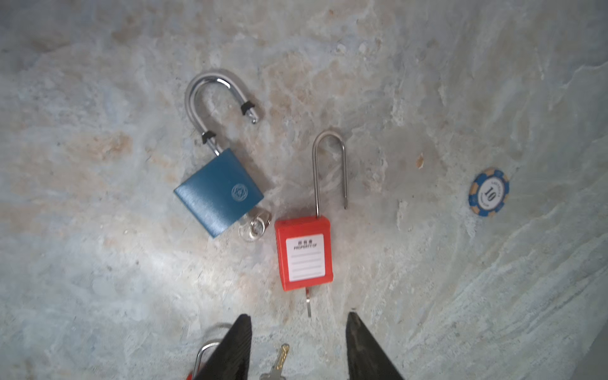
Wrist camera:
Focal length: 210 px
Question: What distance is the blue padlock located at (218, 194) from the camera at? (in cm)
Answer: The camera is 14 cm from the blue padlock located at (218, 194).

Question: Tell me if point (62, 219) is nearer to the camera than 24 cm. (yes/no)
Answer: Yes

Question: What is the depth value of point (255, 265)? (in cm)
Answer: Roughly 17 cm from the viewpoint.

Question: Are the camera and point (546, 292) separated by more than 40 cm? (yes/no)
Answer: No

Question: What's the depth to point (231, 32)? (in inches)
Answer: Maybe 5 in.

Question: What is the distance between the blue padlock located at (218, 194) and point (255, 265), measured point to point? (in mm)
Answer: Roughly 64 mm in a straight line.

